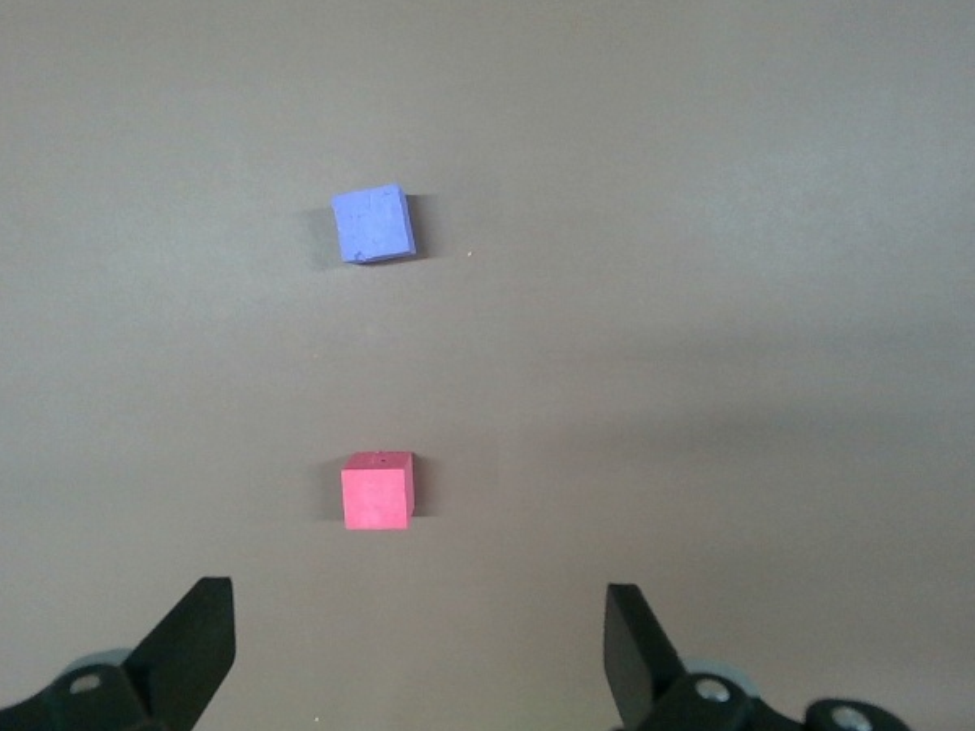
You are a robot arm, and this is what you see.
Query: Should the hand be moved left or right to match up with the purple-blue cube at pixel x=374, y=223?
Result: Left
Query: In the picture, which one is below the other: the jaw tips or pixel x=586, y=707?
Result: Pixel x=586, y=707
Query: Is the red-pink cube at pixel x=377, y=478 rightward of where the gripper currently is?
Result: No
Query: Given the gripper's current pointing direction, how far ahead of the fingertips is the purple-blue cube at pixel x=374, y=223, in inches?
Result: 16.1 inches
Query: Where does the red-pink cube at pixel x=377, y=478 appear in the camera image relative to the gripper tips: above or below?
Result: Above
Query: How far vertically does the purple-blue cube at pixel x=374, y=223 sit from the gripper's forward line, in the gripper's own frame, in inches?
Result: Up by 6.5 inches
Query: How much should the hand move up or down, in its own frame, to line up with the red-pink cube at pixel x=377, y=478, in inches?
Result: Down by 2.6 inches
